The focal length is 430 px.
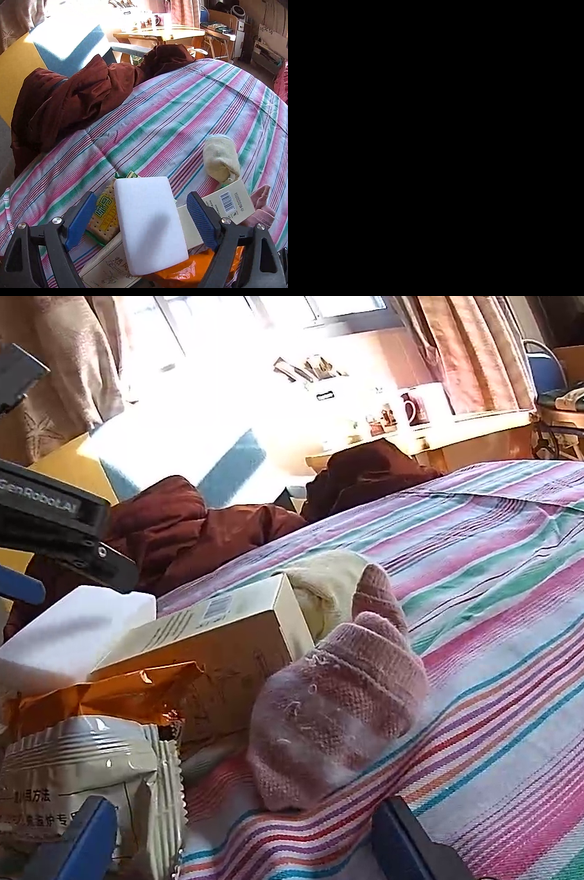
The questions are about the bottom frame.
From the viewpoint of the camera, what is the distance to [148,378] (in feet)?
3.843

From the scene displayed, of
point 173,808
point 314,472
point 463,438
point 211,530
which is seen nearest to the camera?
point 173,808

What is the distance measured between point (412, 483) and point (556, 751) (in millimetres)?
477

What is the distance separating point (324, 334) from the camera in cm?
133.0

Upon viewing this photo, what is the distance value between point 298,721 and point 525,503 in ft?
1.104

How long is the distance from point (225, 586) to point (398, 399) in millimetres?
1094

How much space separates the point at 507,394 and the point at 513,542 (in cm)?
136.5

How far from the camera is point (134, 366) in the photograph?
1047 millimetres

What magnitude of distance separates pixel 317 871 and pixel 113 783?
71 mm

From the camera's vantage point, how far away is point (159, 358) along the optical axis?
122.3cm

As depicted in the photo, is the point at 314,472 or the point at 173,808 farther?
the point at 314,472

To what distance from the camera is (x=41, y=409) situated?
99.6cm

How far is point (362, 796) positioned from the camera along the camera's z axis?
0.408ft

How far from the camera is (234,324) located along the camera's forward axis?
1270 mm

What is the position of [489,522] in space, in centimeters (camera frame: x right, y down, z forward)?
(16.8, -6.2, 33.7)

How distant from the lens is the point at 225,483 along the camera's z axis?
3.313 feet

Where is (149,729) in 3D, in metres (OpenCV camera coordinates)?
(-0.051, 0.049, 0.140)

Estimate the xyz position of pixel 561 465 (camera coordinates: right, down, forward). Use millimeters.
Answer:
(341, -175, 451)

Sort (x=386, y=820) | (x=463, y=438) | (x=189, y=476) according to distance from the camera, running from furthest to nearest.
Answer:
(x=189, y=476)
(x=463, y=438)
(x=386, y=820)

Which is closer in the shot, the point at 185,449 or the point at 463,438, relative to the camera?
the point at 463,438

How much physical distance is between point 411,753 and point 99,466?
1029mm

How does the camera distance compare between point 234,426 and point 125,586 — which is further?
point 234,426

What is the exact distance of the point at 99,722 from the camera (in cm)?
12.5
